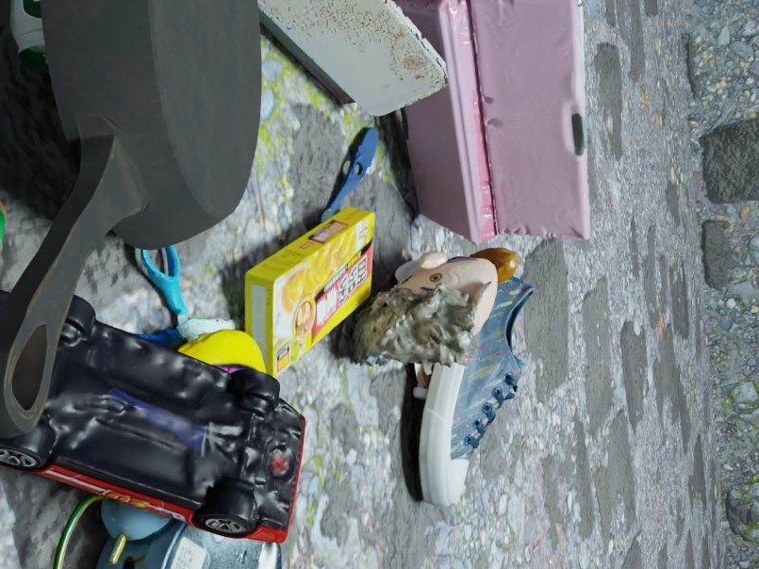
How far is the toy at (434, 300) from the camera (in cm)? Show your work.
Edge pixels: (350, 358), (516, 255)
True span ≈ 16.1 cm
Apparent span = √((516 - 350)² + (358 - 255)²) = 195 px
Focal length ≈ 870 px
Distance = focal length × true span / apparent span = 870 × 16.1 / 195 = 71.8 cm
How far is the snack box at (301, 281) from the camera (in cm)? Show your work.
Edge pixels: (244, 328), (374, 218)
True span ≈ 12.5 cm
Apparent span = √((374 - 244)² + (328 - 218)²) = 170 px
Distance = focal length × true span / apparent span = 870 × 12.5 / 170 = 64.0 cm
